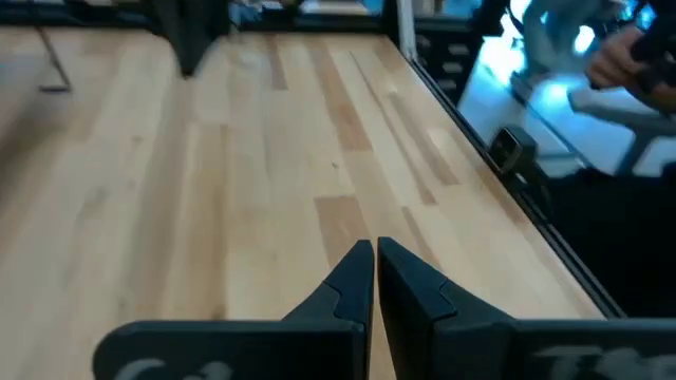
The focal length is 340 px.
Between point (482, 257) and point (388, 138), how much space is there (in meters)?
0.20

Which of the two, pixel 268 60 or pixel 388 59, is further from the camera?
pixel 388 59

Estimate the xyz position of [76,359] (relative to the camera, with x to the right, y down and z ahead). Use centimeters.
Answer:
(-17.5, 11.0, 22.3)

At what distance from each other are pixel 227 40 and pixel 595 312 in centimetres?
64.1

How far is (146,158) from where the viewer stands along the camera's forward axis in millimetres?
369

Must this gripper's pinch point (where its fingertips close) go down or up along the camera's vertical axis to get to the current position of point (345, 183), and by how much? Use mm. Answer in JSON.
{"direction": "up", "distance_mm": 30}

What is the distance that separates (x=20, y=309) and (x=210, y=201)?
6.20 inches

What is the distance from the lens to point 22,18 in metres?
0.54

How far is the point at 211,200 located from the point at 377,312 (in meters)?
0.19

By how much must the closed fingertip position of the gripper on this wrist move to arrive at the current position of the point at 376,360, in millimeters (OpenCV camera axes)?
(15, 100, 133)

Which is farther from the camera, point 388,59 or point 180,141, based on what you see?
point 388,59

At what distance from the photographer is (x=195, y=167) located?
0.37 metres

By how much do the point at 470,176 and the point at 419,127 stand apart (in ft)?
0.35

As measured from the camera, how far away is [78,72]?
46.9cm

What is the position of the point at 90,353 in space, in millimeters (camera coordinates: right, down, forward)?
(-169, 107, 227)

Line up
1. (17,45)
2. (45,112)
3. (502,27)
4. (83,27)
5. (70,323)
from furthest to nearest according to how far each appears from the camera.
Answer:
(502,27) > (83,27) > (17,45) > (45,112) > (70,323)

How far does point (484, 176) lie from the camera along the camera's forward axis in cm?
41.6

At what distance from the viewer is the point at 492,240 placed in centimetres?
33.8

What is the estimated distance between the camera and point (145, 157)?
0.37 m

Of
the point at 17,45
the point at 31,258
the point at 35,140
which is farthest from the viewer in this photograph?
the point at 17,45

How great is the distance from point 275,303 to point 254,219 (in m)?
0.09

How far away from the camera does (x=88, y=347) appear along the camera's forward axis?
229 mm

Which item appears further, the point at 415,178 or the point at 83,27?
the point at 83,27

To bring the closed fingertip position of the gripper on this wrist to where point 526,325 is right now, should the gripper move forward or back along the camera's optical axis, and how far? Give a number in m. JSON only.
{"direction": "back", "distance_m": 0.075}

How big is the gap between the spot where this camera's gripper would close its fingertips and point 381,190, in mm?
272

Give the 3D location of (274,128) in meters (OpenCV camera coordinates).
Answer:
(-0.086, -0.083, 0.436)

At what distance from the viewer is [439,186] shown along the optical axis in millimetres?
394
